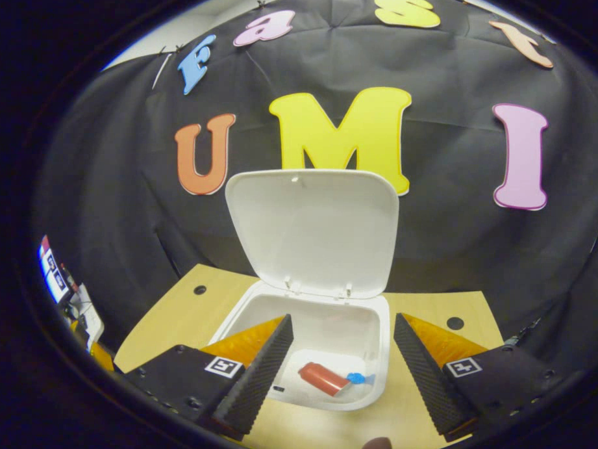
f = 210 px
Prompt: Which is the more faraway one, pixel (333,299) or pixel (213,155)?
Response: pixel (213,155)

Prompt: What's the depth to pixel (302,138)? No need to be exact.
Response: 19 inches

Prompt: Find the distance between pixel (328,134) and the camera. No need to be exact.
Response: 18 inches

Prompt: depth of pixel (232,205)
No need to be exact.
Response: 9 inches

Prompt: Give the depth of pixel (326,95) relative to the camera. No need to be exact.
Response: 16 inches

